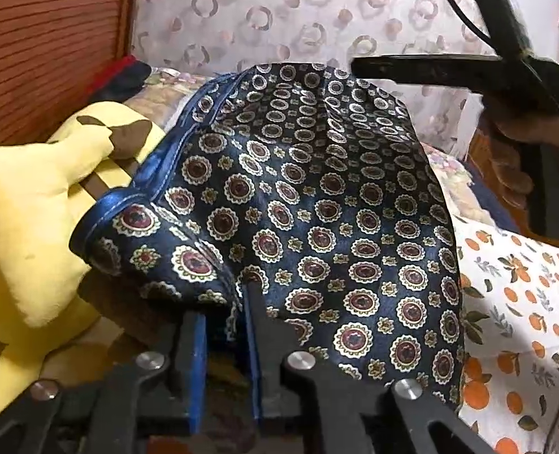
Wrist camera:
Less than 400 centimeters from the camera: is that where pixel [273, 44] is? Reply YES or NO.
YES.
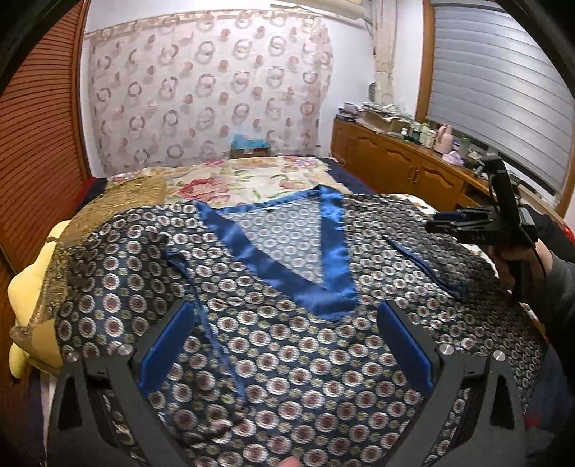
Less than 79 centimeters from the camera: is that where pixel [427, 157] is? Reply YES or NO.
NO.
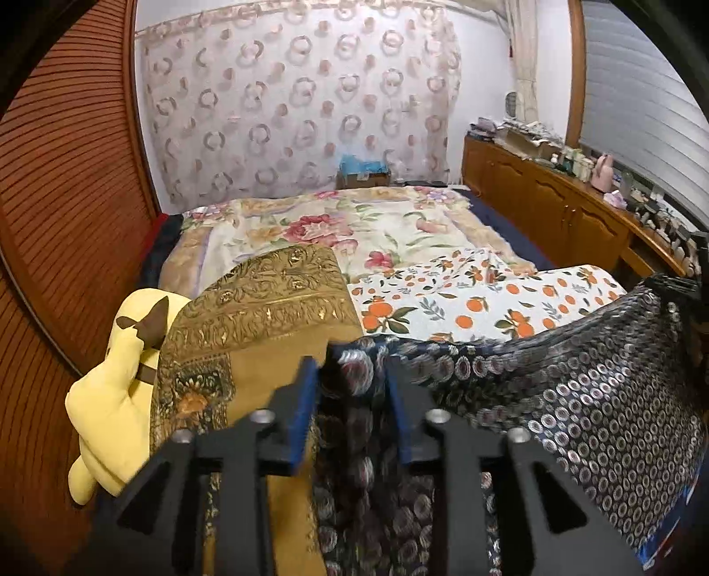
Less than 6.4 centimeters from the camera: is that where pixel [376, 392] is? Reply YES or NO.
NO.
